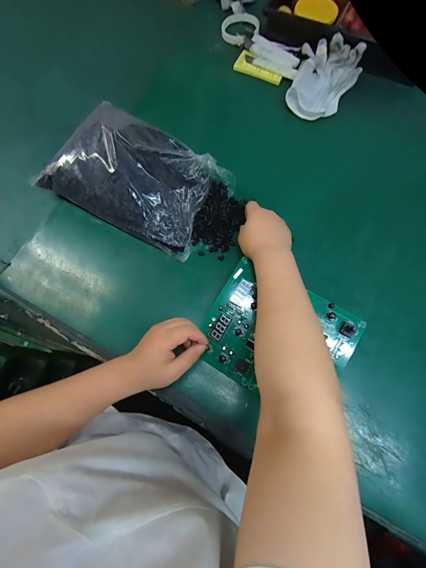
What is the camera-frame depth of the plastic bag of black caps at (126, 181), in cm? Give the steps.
Opposite edges: (67, 140), (238, 230)
Real size across the view ≈ 32.8 cm
Size in pixels = √((238 - 67)² + (230 - 140)²) = 193 px
Focal length ≈ 270 px
Distance = focal length · real size / size in pixels = 270 · 32.8 / 193 = 45.9 cm
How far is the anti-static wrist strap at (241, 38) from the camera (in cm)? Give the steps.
Opposite edges: (220, 29), (259, 29)
Real size across the view ≈ 8.8 cm
Size in pixels = 259 - 220 = 39 px
Distance = focal length · real size / size in pixels = 270 · 8.8 / 39 = 60.9 cm
